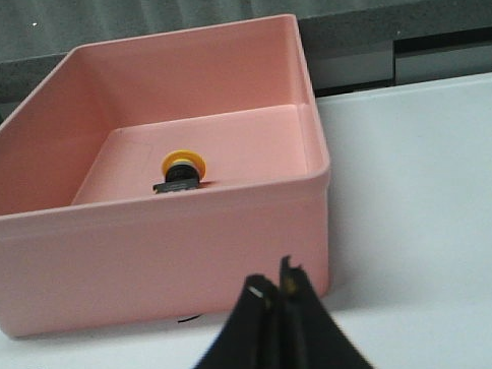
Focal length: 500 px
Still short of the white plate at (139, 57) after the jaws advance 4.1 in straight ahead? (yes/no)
I can't tell, because I don't see any white plate.
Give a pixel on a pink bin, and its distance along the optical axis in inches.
(200, 238), 11.2 in
